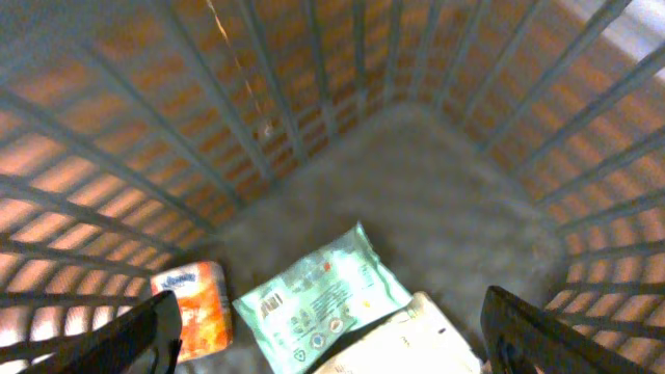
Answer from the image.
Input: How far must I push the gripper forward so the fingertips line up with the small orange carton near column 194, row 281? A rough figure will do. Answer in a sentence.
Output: Only counting the approach direction, the small orange carton near column 194, row 281 is forward of the fingertip plane by 6 inches.
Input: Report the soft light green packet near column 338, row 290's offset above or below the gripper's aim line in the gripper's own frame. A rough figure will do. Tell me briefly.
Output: Go 5 inches down.
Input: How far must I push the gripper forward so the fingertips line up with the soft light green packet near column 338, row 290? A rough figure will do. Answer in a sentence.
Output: Only counting the approach direction, the soft light green packet near column 338, row 290 is forward of the fingertip plane by 5 inches.
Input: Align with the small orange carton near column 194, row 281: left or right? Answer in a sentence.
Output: Horizontally, the small orange carton near column 194, row 281 is offset from the gripper to the left.
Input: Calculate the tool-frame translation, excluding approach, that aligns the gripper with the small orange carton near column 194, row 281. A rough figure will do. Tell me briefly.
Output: Move 5 inches left and 5 inches down.
